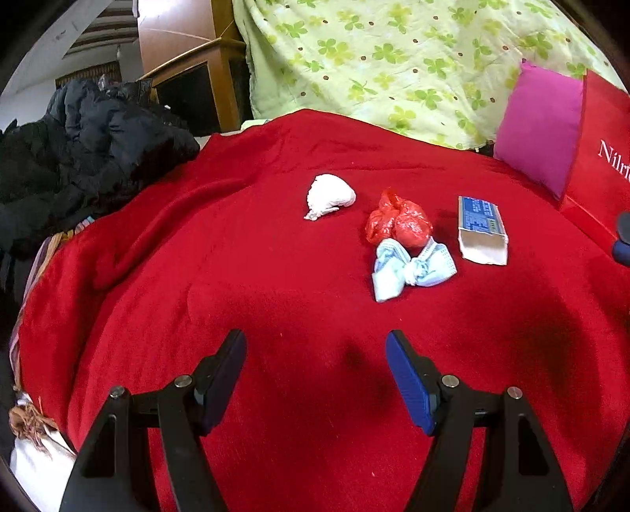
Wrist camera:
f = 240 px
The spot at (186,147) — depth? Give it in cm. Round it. approx. 47 centimetres
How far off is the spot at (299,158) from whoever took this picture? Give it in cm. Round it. approx. 48 centimetres
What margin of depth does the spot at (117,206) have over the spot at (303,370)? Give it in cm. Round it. approx. 16 centimetres
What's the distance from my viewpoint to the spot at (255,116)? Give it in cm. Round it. approx. 84 centimetres
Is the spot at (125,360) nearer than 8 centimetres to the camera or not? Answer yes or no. no
